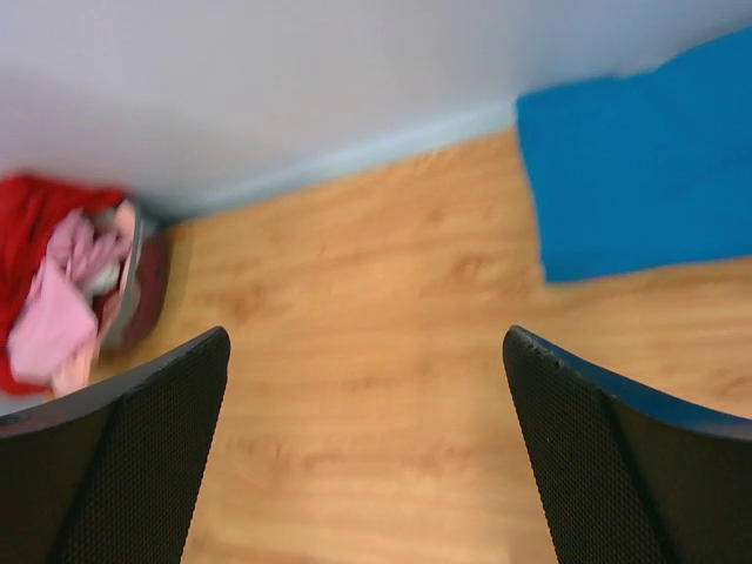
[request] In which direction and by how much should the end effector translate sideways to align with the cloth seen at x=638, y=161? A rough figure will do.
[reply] Roughly 23cm to the right for the cloth seen at x=638, y=161.
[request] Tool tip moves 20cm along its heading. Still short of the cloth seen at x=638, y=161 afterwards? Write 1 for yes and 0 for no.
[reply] 1
